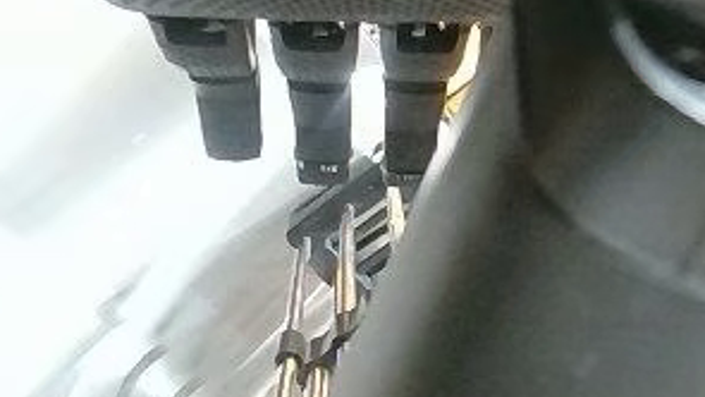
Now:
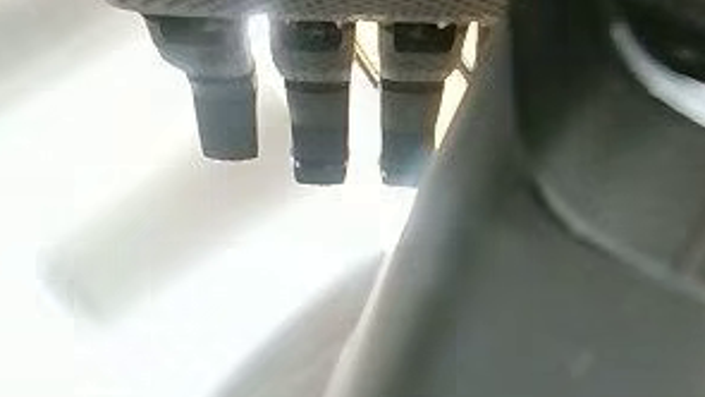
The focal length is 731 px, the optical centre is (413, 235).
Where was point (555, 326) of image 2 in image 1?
moved
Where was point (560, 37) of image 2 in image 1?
on the gripper
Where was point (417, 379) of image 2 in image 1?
on the gripper
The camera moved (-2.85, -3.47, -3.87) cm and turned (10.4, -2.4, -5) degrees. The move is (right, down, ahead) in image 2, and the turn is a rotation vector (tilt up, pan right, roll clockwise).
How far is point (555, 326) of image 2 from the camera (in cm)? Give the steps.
In image 1: it moved, so can't triangulate
Depth by eye ≈ 5.6 cm
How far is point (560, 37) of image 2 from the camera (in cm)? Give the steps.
In image 1: it moves with the camera, so can't triangulate
Depth by eye ≈ 4.9 cm
